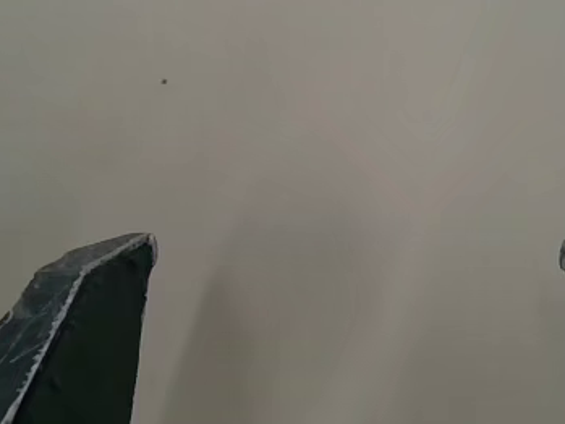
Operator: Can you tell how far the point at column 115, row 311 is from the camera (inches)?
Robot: ~3.4 in
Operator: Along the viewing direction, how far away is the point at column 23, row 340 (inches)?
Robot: ~2.6 in
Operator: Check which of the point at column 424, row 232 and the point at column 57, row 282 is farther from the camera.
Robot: the point at column 424, row 232
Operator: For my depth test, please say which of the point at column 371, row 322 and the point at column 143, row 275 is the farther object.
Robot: the point at column 371, row 322
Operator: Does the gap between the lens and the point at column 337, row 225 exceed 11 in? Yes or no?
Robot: no
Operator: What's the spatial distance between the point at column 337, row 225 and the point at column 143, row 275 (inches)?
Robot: ~1.9 in
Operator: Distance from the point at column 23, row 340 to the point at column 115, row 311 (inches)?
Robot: ~0.7 in
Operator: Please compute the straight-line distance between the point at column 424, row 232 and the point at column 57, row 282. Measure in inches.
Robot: ~3.1 in
